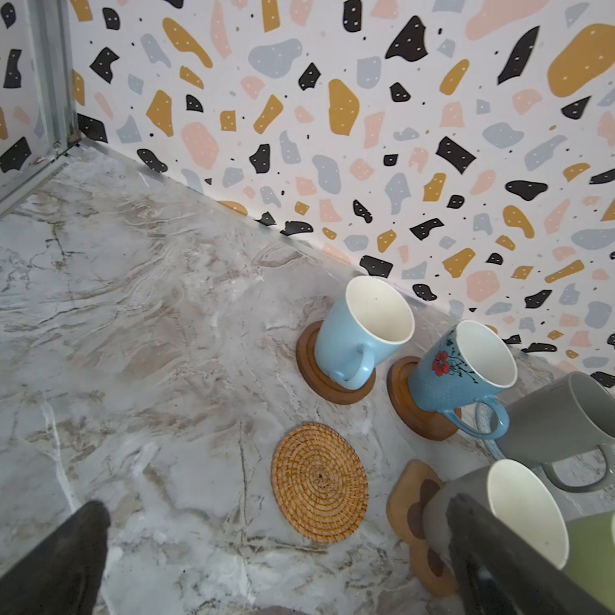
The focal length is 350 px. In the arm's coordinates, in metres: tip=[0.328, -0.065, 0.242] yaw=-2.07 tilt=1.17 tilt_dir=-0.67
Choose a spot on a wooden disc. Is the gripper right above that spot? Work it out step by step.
Wooden disc: pixel (321, 383)
Spot straight below the gripper: (165, 576)
Error right in the picture ≈ 0.144 m
Error up in the picture ≈ 0.178 m
Picture right, in the arm's axes = (cos(yaw), sin(yaw)) = (cos(-2.07), sin(-2.07)) = (-0.479, -0.878)
Picture up, in the arm's axes = (-sin(yaw), cos(yaw)) = (0.878, -0.479)
Move = error right × picture right + error up × picture up = 0.144 × (-0.479, -0.878) + 0.178 × (0.878, -0.479) = (0.087, -0.212) m
Goal = tip + move = (0.328, -0.065) + (0.087, -0.212) = (0.415, -0.277) m
Length of the move = √(0.087² + (-0.212)²) = 0.229 m
Lined up (within 0.02 m)? 0.229 ≥ 0.02, so no
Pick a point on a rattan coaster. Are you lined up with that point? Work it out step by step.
Rattan coaster: pixel (318, 470)
Spot straight below the gripper: (165, 576)
Error right in the picture ≈ 0.136 m
Error up in the picture ≈ 0.085 m
Picture right, in the arm's axes = (cos(yaw), sin(yaw)) = (cos(-2.07), sin(-2.07)) = (-0.479, -0.878)
Picture up, in the arm's axes = (-sin(yaw), cos(yaw)) = (0.878, -0.479)
Move = error right × picture right + error up × picture up = 0.136 × (-0.479, -0.878) + 0.085 × (0.878, -0.479) = (0.009, -0.160) m
Goal = tip + move = (0.328, -0.065) + (0.009, -0.160) = (0.337, -0.225) m
Length of the move = √(0.009² + (-0.160)²) = 0.160 m
Lined up (within 0.02 m)? 0.160 ≥ 0.02, so no
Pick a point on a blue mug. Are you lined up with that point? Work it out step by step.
Blue mug: pixel (468, 368)
Spot straight below the gripper: (165, 576)
Error right in the picture ≈ 0.265 m
Error up in the picture ≈ 0.167 m
Picture right, in the arm's axes = (cos(yaw), sin(yaw)) = (cos(-2.07), sin(-2.07)) = (-0.479, -0.878)
Picture up, in the arm's axes = (-sin(yaw), cos(yaw)) = (0.878, -0.479)
Move = error right × picture right + error up × picture up = 0.265 × (-0.479, -0.878) + 0.167 × (0.878, -0.479) = (0.020, -0.313) m
Goal = tip + move = (0.328, -0.065) + (0.020, -0.313) = (0.348, -0.378) m
Length of the move = √(0.020² + (-0.313)²) = 0.314 m
Lined up (within 0.02 m)? 0.314 ≥ 0.02, so no
